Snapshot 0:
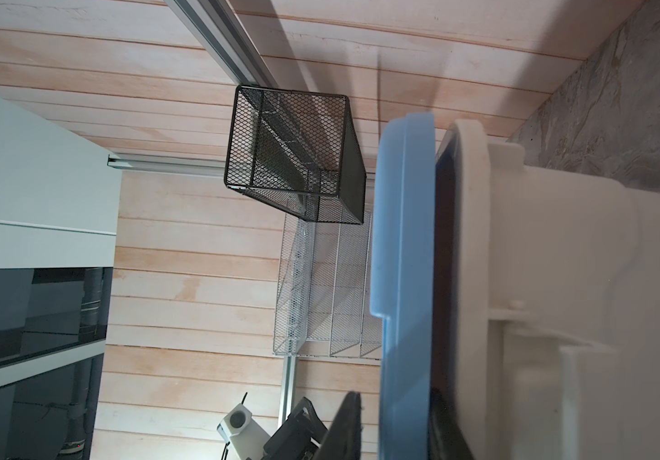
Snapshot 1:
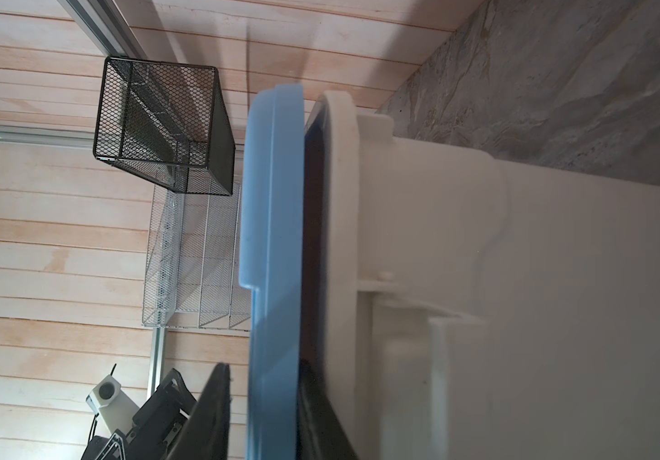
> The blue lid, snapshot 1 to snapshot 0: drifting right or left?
right
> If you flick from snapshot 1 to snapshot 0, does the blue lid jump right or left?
right
